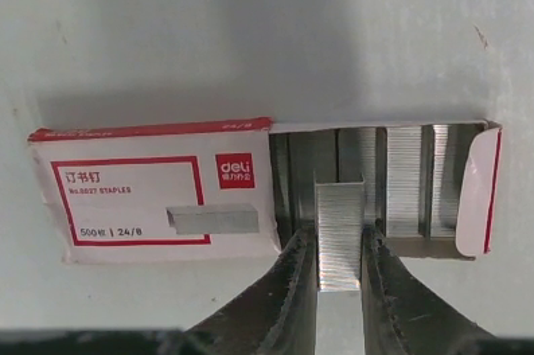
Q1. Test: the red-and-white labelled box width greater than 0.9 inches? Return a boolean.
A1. True

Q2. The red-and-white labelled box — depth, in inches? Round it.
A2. 6

